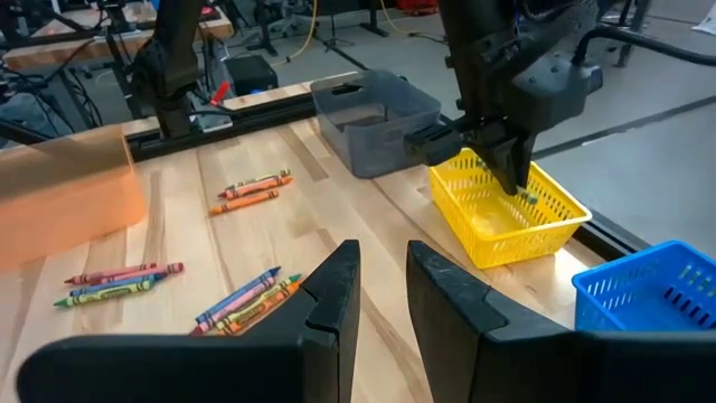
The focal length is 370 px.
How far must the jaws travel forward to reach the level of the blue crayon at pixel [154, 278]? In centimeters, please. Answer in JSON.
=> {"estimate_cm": 23}
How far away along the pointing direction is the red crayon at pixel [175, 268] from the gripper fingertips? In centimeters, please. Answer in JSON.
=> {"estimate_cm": 24}
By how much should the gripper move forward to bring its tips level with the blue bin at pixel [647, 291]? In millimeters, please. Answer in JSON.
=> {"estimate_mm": 172}
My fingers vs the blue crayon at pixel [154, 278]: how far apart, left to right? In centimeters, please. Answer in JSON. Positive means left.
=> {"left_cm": 22}
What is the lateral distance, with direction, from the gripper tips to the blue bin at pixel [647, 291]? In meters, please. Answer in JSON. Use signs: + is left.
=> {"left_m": -0.24}
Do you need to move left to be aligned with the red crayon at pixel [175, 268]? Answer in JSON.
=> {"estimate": true}
